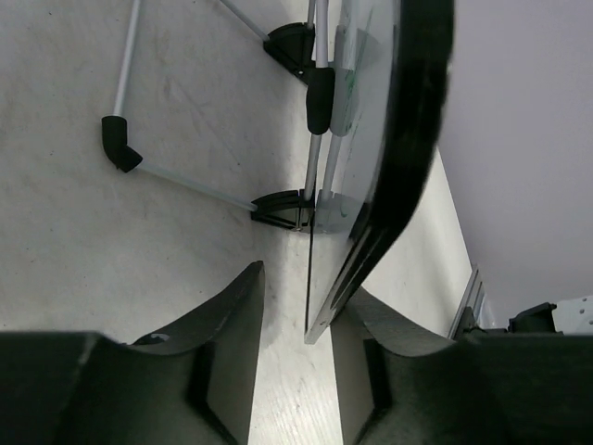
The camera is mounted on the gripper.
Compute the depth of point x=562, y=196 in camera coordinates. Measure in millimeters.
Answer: 710
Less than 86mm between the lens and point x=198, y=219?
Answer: nope
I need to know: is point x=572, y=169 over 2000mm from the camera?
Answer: nope
